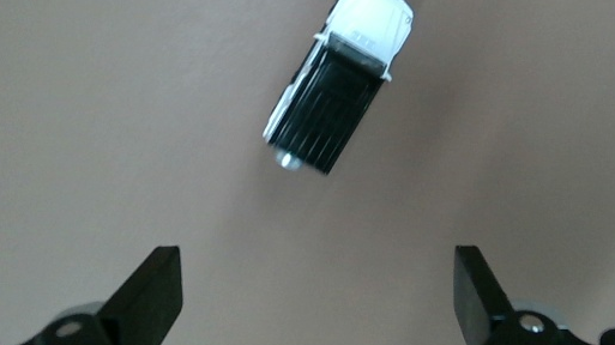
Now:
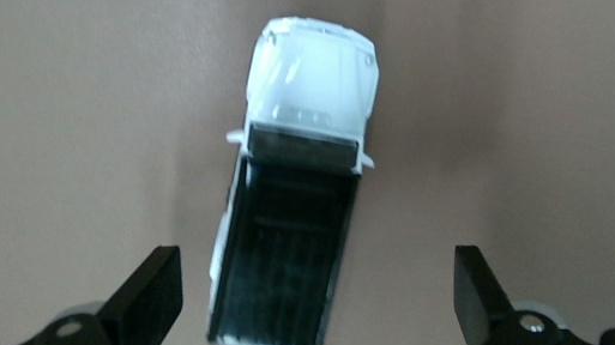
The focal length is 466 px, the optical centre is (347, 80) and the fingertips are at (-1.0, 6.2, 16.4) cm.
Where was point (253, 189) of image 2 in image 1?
[325, 64]
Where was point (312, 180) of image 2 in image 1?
[357, 70]
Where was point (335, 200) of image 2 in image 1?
[366, 89]
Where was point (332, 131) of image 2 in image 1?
[374, 53]
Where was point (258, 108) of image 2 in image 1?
[336, 25]
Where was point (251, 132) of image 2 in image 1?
[330, 36]
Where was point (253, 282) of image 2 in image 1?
[305, 117]
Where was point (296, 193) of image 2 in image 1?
[346, 73]
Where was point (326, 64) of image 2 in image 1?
[383, 13]
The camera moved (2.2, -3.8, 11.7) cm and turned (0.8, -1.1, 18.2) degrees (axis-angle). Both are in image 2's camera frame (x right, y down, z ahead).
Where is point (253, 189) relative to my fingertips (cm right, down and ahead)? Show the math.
Same point in image 1: (325, 64)
Lens distortion: small
With the camera's turn undone = (325, 64) rotated by (-0.8, 1.1, -18.2) degrees = (331, 77)
Disparity in y = 77 - 189 = -112 px
Pixels from centre = 77 - 80 = -3 px
Depth = (focal length * move down - pixels from centre * move ahead) / disparity = (466 * (-3.8) - (-3) * 11.7) / (-112) = (-1770.8 - (-35.1)) / (-112) = -1735.7 / (-112) = 15.5 cm
Right of the camera = (x - centre x) * depth / focal length = (253 - 347) * 15.5 / 466 = -3.1 cm
Down from the camera = (y - centre y) * depth / focal length = (189 - 80) * 15.5 / 466 = 3.6 cm
From the fingertips = (right, down, depth) - fingertips = (-3.1, 3.6, 15.5) - (-1.0, 6.2, 16.4) = (-2.1, -2.6, -0.9) cm
If I closed now, would that point be between the fingertips? no
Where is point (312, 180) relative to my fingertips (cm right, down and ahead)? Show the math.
Same point in image 1: (357, 70)
Lens distortion: small
With the camera's turn undone = (357, 70) rotated by (-0.8, 1.1, -18.2) degrees = (363, 72)
Disparity in y = 72 - 180 = -108 px
Pixels from centre = 72 - 80 = -8 px
Depth = (focal length * move down - pixels from centre * move ahead) / disparity = (466 * (-3.8) - (-8) * 11.7) / (-108) = (-1770.8 - (-93.6)) / (-108) = -1677.2 / (-108) = 15.5 cm
Right of the camera = (x - centre x) * depth / focal length = (312 - 347) * 15.5 / 466 = -1.2 cm
Down from the camera = (y - centre y) * depth / focal length = (180 - 80) * 15.5 / 466 = 3.3 cm
From the fingertips = (right, down, depth) - fingertips = (-1.2, 3.3, 15.5) - (-1.0, 6.2, 16.4) = (-0.2, -2.9, -0.9) cm
If I closed now, would that point be between the fingertips? no
